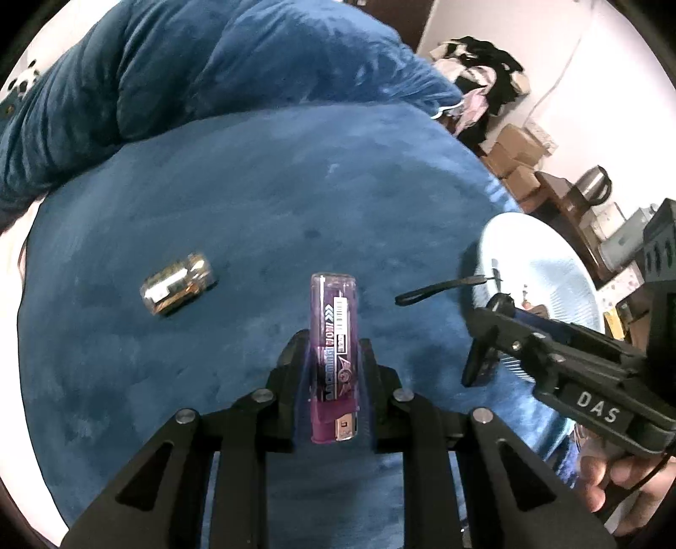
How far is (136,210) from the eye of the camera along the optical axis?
0.322 meters

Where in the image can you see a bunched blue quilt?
(190, 71)

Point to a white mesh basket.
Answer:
(549, 270)

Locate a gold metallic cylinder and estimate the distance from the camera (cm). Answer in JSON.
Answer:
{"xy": [177, 285], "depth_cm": 24.1}

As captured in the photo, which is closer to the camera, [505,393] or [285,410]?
[285,410]

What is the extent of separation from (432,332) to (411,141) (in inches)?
17.11

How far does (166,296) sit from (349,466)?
0.826 feet

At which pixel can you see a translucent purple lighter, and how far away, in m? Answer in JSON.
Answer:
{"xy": [333, 320], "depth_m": 0.114}

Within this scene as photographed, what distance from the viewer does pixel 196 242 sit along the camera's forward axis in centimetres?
30.7

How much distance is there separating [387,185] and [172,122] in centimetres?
51.5

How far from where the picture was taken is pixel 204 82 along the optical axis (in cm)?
38.7

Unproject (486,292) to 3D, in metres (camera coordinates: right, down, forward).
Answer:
(0.163, 0.011, 0.251)

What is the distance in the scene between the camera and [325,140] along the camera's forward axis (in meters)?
0.459

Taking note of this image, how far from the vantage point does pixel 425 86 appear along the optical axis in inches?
22.84

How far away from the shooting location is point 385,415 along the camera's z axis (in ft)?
0.237

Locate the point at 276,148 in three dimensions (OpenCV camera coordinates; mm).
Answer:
(-112, -249, 427)

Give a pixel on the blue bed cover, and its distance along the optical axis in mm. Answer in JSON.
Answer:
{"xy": [295, 202], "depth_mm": 360}

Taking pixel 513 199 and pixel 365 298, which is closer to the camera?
pixel 365 298

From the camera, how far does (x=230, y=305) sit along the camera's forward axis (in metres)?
0.272

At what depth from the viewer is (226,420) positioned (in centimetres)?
7.0

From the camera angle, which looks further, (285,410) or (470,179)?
(470,179)

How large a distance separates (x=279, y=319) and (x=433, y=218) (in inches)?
10.97
